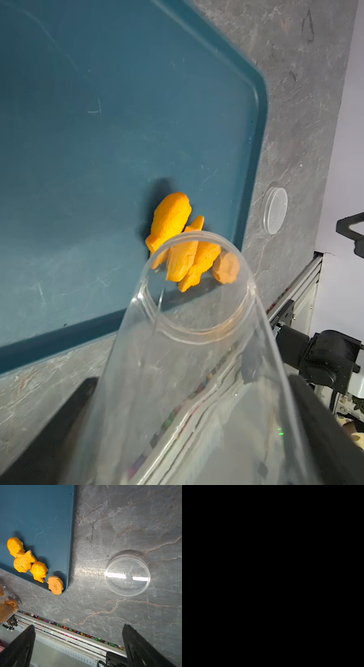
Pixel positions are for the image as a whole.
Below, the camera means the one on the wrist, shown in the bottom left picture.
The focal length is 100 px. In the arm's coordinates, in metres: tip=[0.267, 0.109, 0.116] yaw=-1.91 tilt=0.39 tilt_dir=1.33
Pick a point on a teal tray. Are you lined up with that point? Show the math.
Teal tray: at (19, 508)
Where the gripper would land: (102, 574)
Gap right in the picture ≈ -0.168 m
Gap up in the picture ≈ 0.097 m
Picture right, in the arm's axes = (cos(yaw), sin(yaw)) = (cos(-1.91), sin(-1.91)) = (-0.333, -0.943)
Picture up, in the arm's axes = (-sin(yaw), cos(yaw)) = (0.943, -0.333)
Move = gap right × picture right + gap up × picture up = -0.168 × (-0.333, -0.943) + 0.097 × (0.943, -0.333) = (0.147, 0.126) m
Target = tip + move = (0.267, 0.109) + (0.147, 0.126) = (0.414, 0.235) m
Length of the move = √(0.147² + 0.126²) = 0.194 m
Lined up (within 0.02 m)? 0.194 ≥ 0.02, so no
